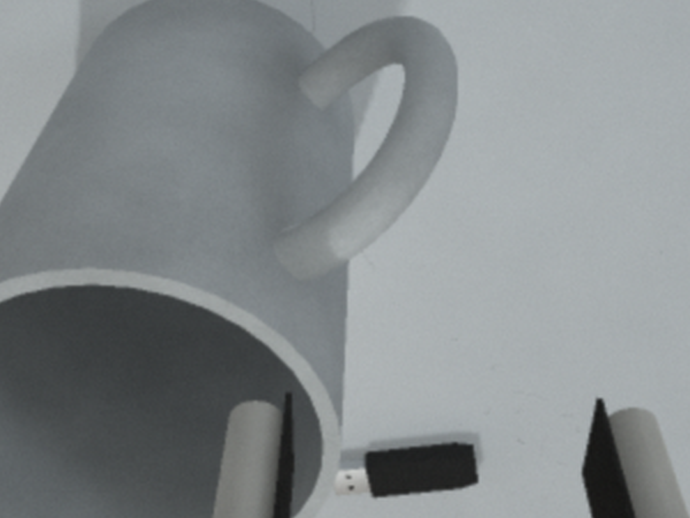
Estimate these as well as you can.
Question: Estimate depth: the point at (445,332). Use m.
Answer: ~0.299 m

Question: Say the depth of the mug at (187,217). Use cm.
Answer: ~16.1 cm

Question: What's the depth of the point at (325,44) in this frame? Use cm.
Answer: ~24.6 cm

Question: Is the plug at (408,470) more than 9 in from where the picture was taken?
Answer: Yep

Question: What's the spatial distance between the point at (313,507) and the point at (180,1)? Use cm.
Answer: ~12.4 cm

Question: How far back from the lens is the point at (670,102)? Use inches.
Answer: ~9.9 in

